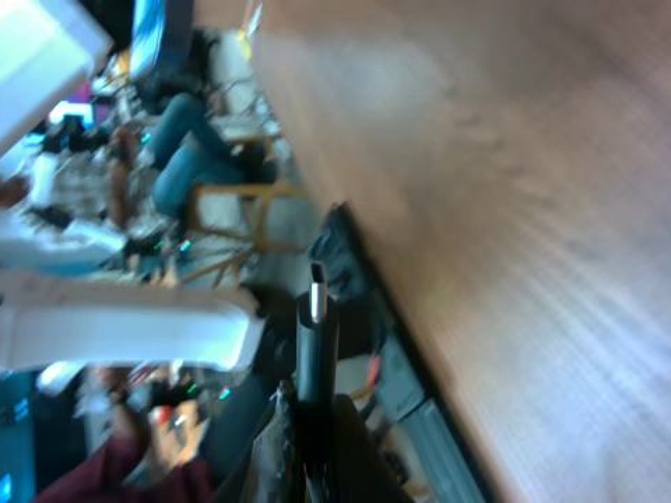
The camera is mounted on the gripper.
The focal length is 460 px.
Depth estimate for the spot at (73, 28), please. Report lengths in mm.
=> about 235 millimeters
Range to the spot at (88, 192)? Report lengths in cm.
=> about 178.7 centimeters
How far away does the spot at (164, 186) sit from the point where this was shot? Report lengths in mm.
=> about 1805 millimeters
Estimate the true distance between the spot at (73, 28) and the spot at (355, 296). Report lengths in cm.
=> about 35.0 centimeters
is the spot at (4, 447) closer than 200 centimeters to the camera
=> no
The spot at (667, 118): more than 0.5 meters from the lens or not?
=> no
